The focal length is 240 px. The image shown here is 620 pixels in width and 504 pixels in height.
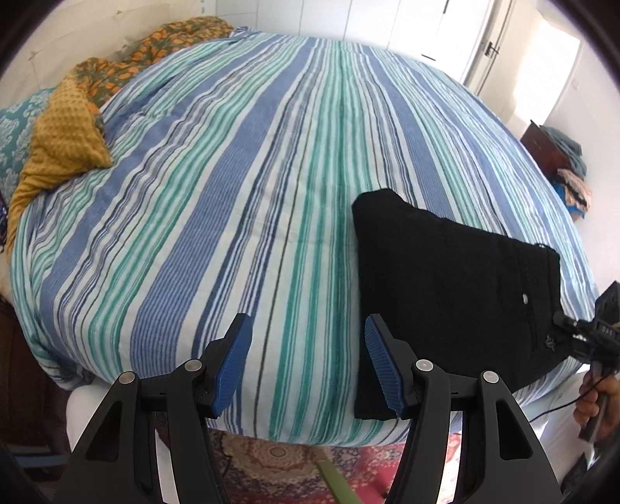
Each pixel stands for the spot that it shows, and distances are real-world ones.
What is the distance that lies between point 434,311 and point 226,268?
8.09 inches

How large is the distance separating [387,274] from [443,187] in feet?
0.861

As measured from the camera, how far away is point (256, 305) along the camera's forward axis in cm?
21.3

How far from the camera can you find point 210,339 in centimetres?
18.2

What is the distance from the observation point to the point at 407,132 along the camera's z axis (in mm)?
443

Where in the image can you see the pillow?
[16,144]

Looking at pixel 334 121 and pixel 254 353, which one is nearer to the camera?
pixel 254 353

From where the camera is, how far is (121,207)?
269 mm

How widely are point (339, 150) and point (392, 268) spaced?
0.818 ft

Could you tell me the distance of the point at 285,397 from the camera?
0.171 meters

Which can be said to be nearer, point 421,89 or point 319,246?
point 319,246

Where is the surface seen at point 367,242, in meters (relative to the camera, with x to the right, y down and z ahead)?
(0.065, -0.015, 0.250)

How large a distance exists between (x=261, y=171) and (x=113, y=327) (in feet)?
0.914

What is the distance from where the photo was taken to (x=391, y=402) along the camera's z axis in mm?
70

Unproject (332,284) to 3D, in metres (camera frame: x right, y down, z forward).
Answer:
(0.025, 0.028, 0.241)

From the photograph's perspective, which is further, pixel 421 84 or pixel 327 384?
pixel 421 84

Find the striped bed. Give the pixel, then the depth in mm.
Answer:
[240,217], 280 mm

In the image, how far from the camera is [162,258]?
23.3cm

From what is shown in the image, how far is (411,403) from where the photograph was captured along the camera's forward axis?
0.198 ft
